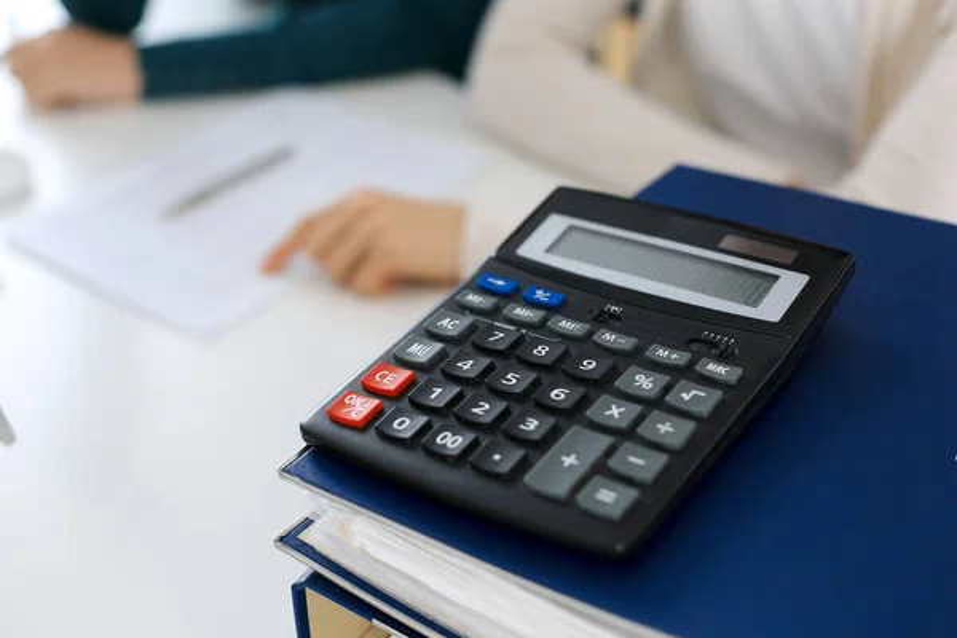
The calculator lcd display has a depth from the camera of 32 in.
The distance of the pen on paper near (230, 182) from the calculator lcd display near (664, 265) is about 19 in.
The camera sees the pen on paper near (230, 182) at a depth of 47 in.
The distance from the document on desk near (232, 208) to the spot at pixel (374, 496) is 19 in.
